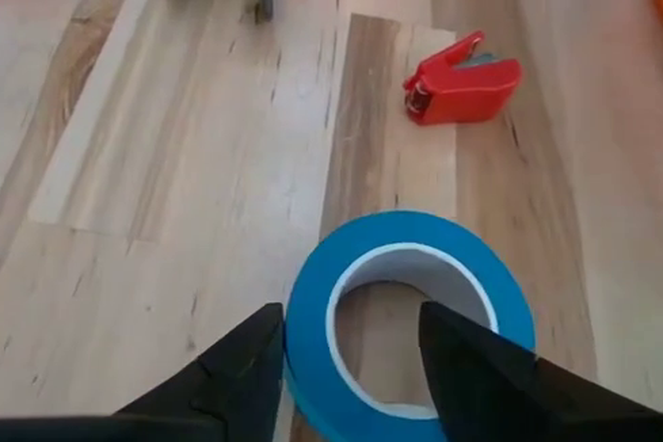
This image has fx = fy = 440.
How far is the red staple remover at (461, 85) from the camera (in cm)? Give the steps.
True span: about 4.0 cm
Opposite edges: (408, 115), (512, 59)
Span in the image = sqrt((512 - 408)^2 + (115 - 59)^2) = 118 px
Distance = focal length * true span / span in the image = 440 * 4.0 / 118 = 14.9 cm
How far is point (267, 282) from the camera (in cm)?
12.0
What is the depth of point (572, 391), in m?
0.064
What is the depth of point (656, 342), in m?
0.124
